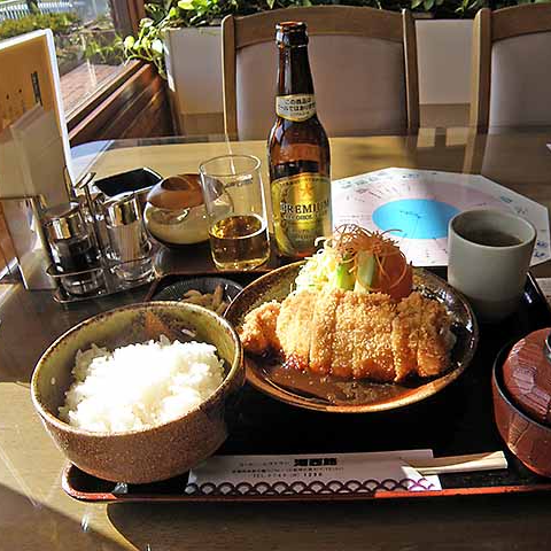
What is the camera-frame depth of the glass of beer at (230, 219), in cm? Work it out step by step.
Edges: (229, 153), (243, 270)
Real size across the line of sight ≈ 12.5 cm
Size in the image = √((243 - 229)² + (270 - 153)²) = 118 px
Focal length ≈ 550 px
Distance from the camera = focal length · real size / size in the image = 550 · 12.5 / 118 = 58.3 cm
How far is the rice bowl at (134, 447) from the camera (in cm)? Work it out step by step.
Edges: (31, 382), (243, 382)
Real size across the line of sight ≈ 14.8 cm
Size in the image = 243 - 31 = 212 px
Distance from the camera = focal length · real size / size in the image = 550 · 14.8 / 212 = 38.4 cm
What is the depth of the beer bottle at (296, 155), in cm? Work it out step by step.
Edges: (296, 22), (300, 258)
Real size across the line of sight ≈ 24.4 cm
Size in the image = √((300 - 296)² + (258 - 22)²) = 236 px
Distance from the camera = focal length · real size / size in the image = 550 · 24.4 / 236 = 56.9 cm
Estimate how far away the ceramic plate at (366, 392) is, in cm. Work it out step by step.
Edges: (224, 317), (478, 331)
Real size across the line of sight ≈ 21.0 cm
Size in the image = √((478 - 224)² + (331 - 317)²) = 254 px
Distance from the camera = focal length · real size / size in the image = 550 · 21.0 / 254 = 45.5 cm
